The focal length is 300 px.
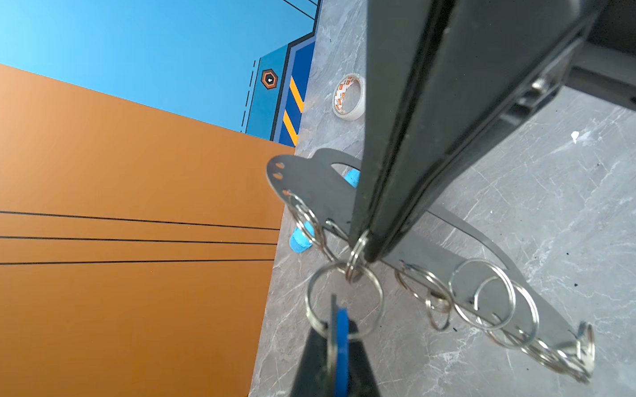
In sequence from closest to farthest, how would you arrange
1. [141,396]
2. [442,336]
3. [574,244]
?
[574,244] < [442,336] < [141,396]

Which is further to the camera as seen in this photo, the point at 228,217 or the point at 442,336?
the point at 228,217

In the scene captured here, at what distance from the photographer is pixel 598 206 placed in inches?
12.36

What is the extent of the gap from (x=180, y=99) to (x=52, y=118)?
19.6cm

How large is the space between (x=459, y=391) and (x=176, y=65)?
0.700 metres

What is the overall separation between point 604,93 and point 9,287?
722mm

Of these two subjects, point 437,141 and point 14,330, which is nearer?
point 437,141

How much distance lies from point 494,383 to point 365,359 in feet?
1.330

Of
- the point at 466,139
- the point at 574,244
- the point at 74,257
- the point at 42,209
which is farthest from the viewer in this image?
the point at 74,257

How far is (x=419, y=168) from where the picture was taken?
72mm

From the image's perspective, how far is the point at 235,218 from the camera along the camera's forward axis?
71.4 cm

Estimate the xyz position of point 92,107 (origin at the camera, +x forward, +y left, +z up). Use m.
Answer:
(0.523, 0.386, 0.149)

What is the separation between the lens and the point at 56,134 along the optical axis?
504 mm

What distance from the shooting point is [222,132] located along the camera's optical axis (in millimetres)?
665

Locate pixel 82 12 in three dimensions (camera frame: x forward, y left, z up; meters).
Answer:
(0.496, 0.393, 0.293)

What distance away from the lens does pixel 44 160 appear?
0.501 m

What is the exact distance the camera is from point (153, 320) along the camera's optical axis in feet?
2.104

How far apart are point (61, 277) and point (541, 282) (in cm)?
72.0

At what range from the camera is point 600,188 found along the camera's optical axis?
31.3cm

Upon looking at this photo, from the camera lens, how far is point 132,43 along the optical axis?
54.3 cm

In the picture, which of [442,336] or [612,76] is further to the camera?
[442,336]

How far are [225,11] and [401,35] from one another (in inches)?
27.43

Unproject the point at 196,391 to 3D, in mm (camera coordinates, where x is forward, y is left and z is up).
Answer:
(722, 266, -395)
